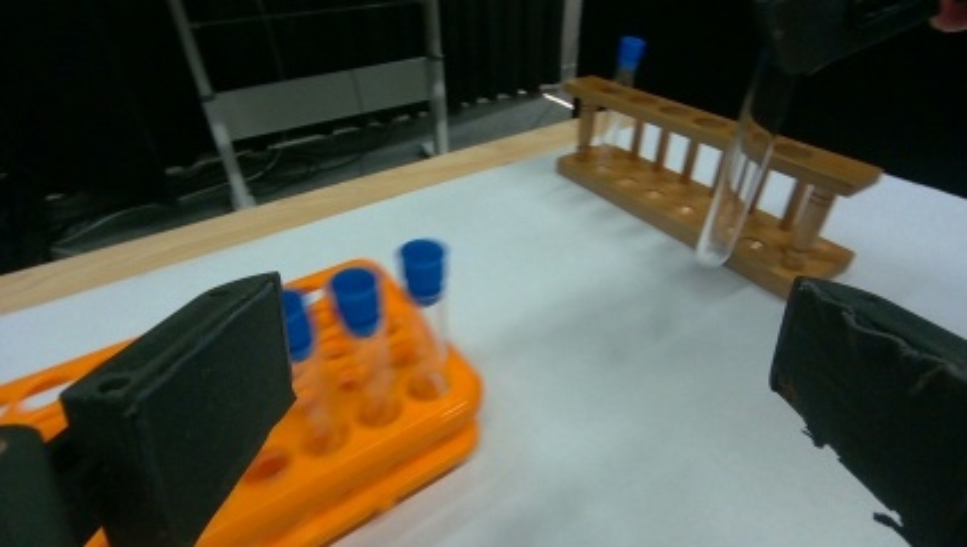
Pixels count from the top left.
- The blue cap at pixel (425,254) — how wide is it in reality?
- 13 mm
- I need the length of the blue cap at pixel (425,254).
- 22 mm
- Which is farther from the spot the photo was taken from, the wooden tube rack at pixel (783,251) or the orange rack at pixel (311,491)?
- The wooden tube rack
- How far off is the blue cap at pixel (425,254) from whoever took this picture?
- 166 mm
